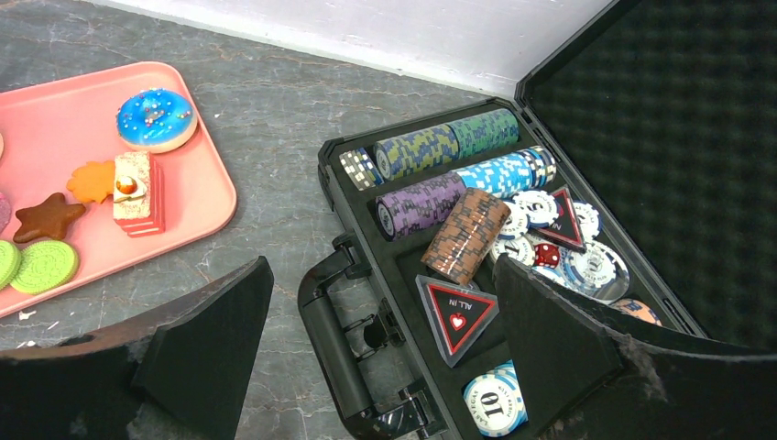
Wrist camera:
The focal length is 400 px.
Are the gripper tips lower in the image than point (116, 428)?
no
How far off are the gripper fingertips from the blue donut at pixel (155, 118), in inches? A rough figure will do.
about 12 inches
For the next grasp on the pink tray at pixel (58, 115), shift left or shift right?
left
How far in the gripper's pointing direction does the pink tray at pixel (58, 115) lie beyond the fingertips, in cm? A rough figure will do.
about 24 centimeters
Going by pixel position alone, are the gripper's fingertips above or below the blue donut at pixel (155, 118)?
below
